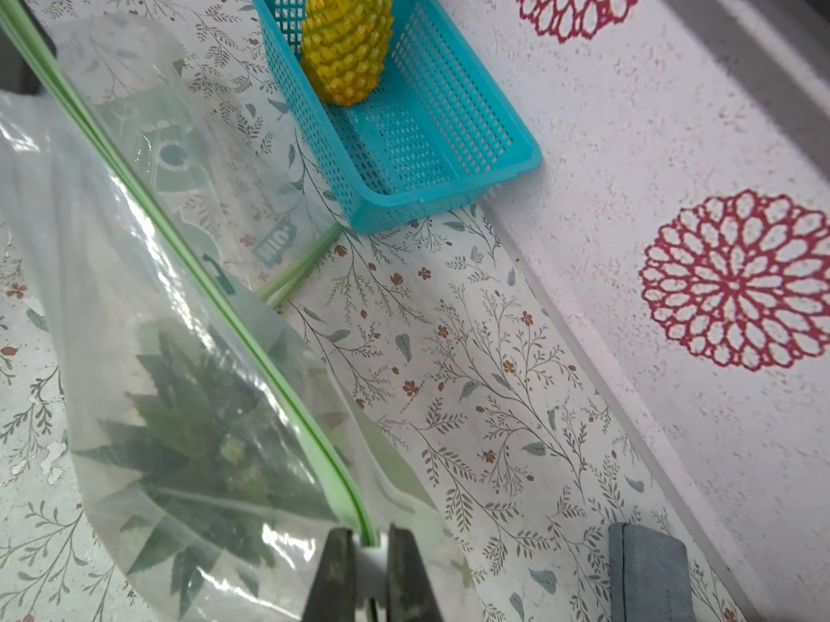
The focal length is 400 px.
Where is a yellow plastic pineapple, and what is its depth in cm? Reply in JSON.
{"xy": [346, 27], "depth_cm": 47.5}
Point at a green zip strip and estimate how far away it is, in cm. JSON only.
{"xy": [4, 2], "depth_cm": 10.5}
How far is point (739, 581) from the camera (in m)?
0.488
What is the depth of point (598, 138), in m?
0.463
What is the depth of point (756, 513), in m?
0.457
